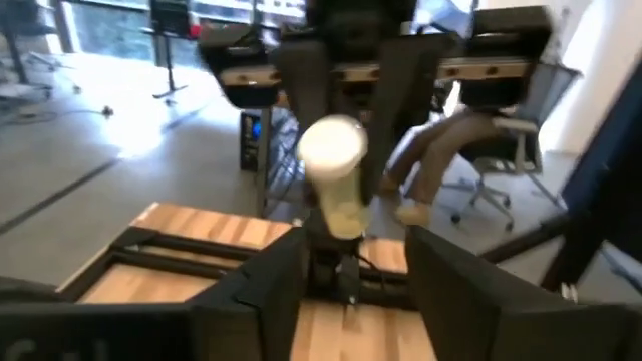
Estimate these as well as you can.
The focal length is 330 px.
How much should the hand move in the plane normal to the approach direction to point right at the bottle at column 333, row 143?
left by 0.7 cm / up by 2.6 cm
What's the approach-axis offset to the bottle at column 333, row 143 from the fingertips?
3.1 cm
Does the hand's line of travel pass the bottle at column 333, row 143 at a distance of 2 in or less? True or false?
true
